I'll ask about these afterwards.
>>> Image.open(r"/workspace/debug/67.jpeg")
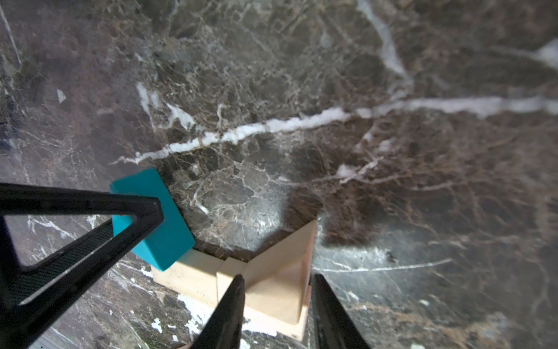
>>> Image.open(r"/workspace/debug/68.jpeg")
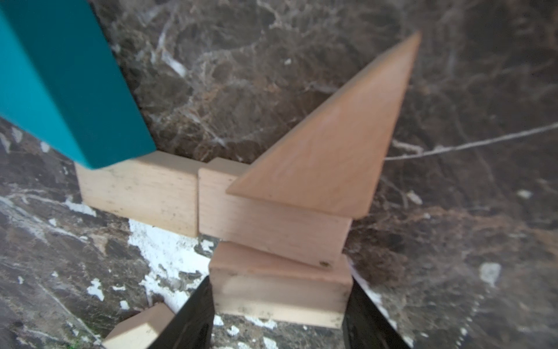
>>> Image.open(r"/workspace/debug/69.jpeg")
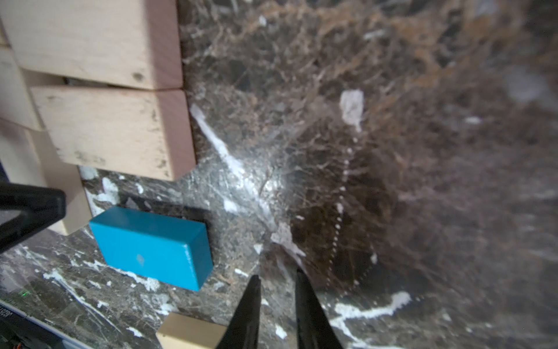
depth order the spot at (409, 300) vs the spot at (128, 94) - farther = spot at (409, 300)
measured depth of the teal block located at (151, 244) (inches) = 3.7
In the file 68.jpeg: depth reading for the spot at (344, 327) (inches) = 3.5
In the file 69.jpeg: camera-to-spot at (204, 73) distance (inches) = 2.8
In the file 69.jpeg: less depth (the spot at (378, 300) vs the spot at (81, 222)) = spot at (378, 300)
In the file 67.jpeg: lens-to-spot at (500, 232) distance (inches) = 3.2
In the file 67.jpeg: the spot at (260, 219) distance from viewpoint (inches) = 4.7
